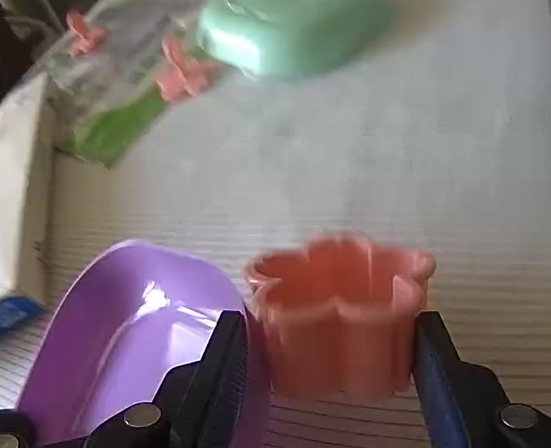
> Not the pixel distance, the real one: how far is the spot at pixel column 505, row 167 from the salmon-pink flower-shaped plastic cup at column 339, row 320?
12.8 cm
> From where the camera is, is the spot at pixel column 550, row 22 the more distant one compared to the salmon-pink flower-shaped plastic cup at column 339, row 320? Return a boolean.
true
> Estimate the distance from the camera to the spot at pixel column 348, row 126.
24.9 cm
> Along the viewing direction, how far away is the spot at pixel column 505, row 167?
19.5 cm
> I want to know how far the spot at pixel column 279, row 1 is from the spot at pixel column 451, row 170.
17.2 cm
